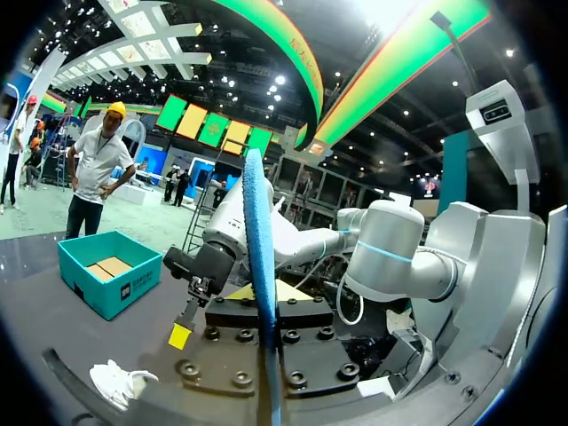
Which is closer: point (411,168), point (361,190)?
Point (361,190) is closer.

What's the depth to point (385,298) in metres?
Roughly 0.27 meters from the viewpoint.

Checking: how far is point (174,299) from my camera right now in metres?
The camera is 0.61 meters from point (174,299).

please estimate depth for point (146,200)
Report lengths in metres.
About 4.70 meters.

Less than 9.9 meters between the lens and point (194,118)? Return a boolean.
true

